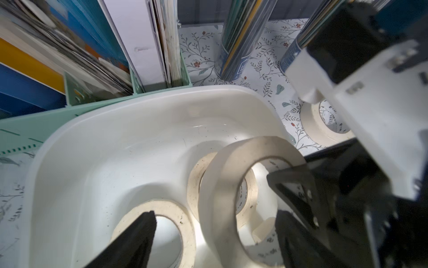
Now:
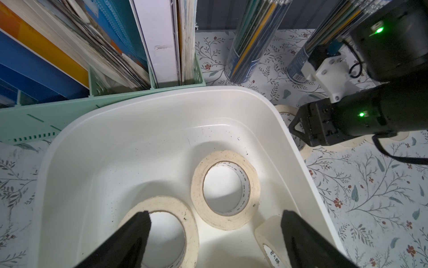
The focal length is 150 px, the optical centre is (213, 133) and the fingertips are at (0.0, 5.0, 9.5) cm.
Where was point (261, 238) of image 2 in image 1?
[258, 240]
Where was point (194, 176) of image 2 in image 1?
[190, 179]
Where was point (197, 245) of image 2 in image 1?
[193, 248]
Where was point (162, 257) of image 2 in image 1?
[159, 260]
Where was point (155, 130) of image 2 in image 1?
[146, 134]
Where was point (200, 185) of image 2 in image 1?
[196, 188]
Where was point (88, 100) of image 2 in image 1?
[65, 110]
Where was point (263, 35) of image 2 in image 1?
[253, 28]
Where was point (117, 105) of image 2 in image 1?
[99, 111]
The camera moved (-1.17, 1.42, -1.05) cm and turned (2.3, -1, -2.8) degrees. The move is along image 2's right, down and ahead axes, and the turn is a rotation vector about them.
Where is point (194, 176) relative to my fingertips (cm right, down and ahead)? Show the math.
In image 1: (190, 179)
Lens distortion: small
Without the rotation = (190, 179) rotated by (-2.3, 1, 2.8) degrees = (190, 184)
Shift in y = 184 - 176 = 8 px, too small to triangulate
Estimated depth ≈ 24.2 cm
Right of the camera ≈ -3.0 cm
Down from the camera ≈ 6.5 cm
From the fingertips = (right, down, depth) - fingertips = (-3.0, 6.5, 24.2) - (0.0, 5.0, 9.5) = (-3.0, 1.5, 14.7) cm
Between the fingers? no
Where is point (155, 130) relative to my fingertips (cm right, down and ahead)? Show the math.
In image 1: (146, 134)
Lens distortion: small
Without the rotation = (146, 134) rotated by (-2.3, 1, 2.8) degrees = (149, 137)
Shift in y = 137 - 130 = 7 px, too small to triangulate
Estimated depth ≈ 27.6 cm
Right of the camera = (x - centre x) × depth / focal length = (155 - 213) × 27.6 / 150 = -10.7 cm
Down from the camera = (y - centre y) × depth / focal length = (130 - 133) × 27.6 / 150 = -0.6 cm
From the fingertips = (right, down, depth) - fingertips = (-10.7, -0.6, 27.6) - (0.0, 5.0, 9.5) = (-10.7, -5.6, 18.1) cm
Between the fingers? no
